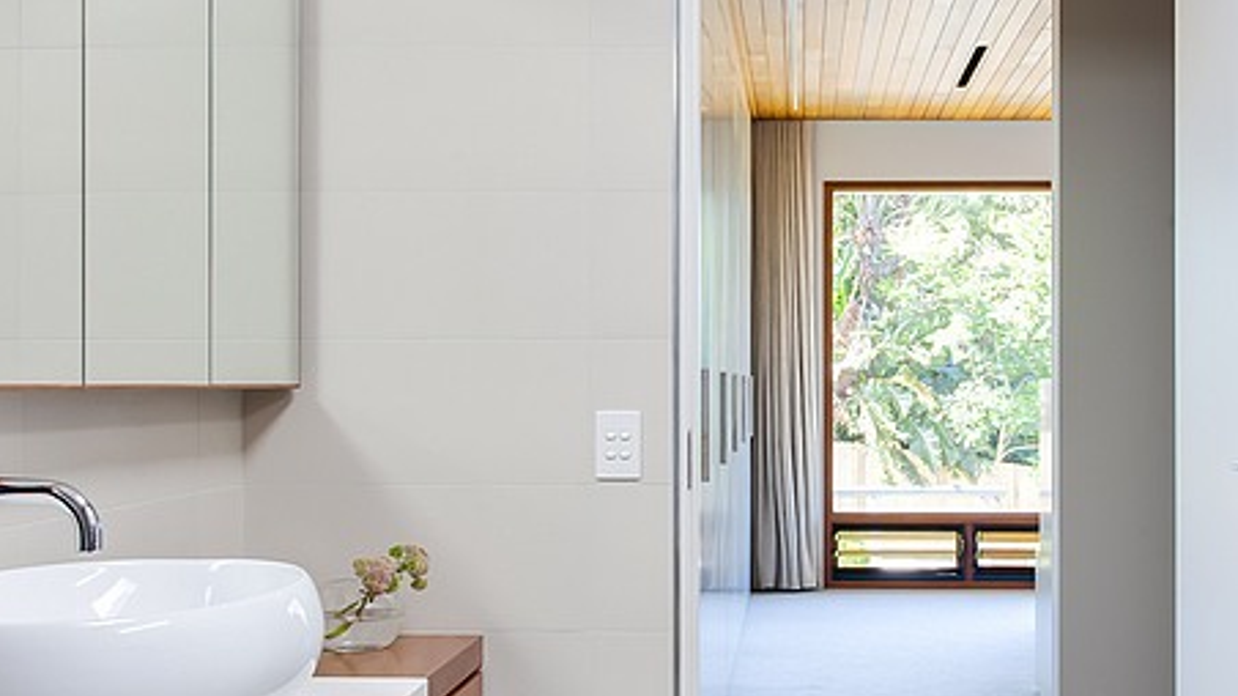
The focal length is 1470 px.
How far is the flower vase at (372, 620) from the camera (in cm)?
234.8
